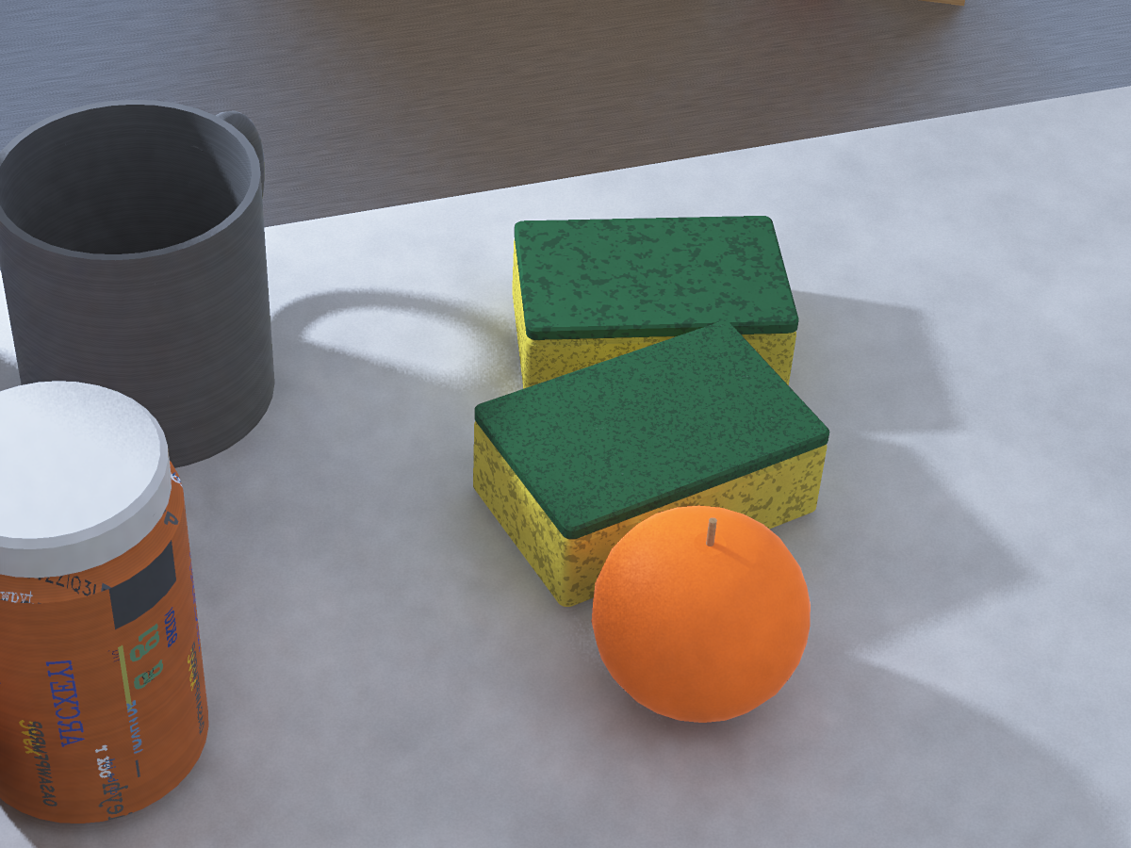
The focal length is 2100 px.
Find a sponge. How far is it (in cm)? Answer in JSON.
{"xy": [646, 288], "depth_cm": 77.9}
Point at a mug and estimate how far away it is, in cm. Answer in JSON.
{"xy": [152, 303], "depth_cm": 69.6}
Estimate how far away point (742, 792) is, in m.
0.655
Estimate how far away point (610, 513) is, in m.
0.686
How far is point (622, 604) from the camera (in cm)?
64.4
